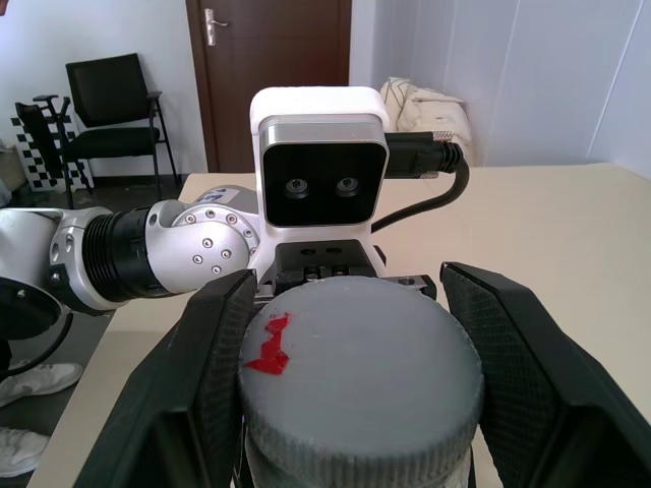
Operator: What is the depth value of the grey ribbed lid at (361,377) in mm? Roughly is fine.
Robot: Somewhere near 72 millimeters.
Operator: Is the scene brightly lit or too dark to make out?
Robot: Brightly lit
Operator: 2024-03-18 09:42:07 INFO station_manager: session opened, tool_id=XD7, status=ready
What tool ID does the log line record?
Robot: The log line records the tool ID as XD7.
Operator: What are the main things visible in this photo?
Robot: Capped container, gripper jaws, robot arm, camera, table, chair, door
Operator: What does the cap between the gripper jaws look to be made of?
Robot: Plastic
Operator: In this picture, how far from the camera is the spot at pixel (69,291) in mm? Roughly is fine.
Robot: 233 millimeters from the camera.
Operator: please estimate depth for the spot at pixel (108,364)
(in mm) Roughly is fine.
Robot: I'd estimate 311 millimeters.
Operator: Looking at this photo, what's the depth of the spot at pixel (356,356) in mm? Roughly is fine.
Robot: It's 76 millimeters away.
